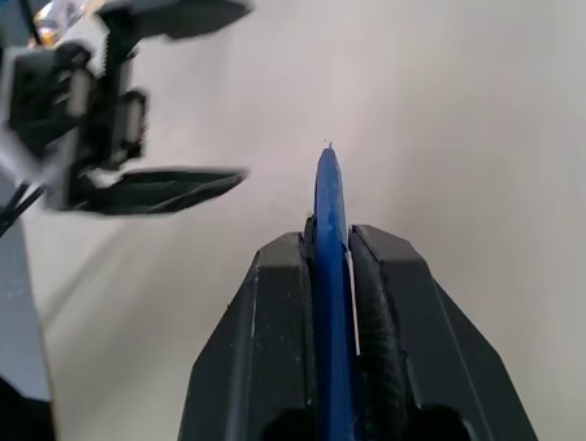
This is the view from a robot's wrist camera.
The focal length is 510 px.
Question: Between point x=469, y=331 and the cutter at x=328, y=190, how much farther out is the latter? (in mm)
Answer: 37mm

Question: Quick one: how much further out is point x=52, y=390 than point x=407, y=303? (in mm)
Answer: 259mm

Question: Estimate how far from the lens point x=300, y=297 is. (in mm)
Answer: 70mm

Question: Is it point x=53, y=359 or point x=48, y=85 that's farther from the camera?
Answer: point x=53, y=359

Question: Give the depth of point x=7, y=142 relative to the camera. (in mm)
Answer: 201mm

Question: Please determine how far apart the cutter at x=328, y=190 and point x=53, y=359 are. (in mm)
Answer: 301mm

Question: Point x=300, y=297 is how far from point x=7, y=142? (in mm)
Answer: 177mm

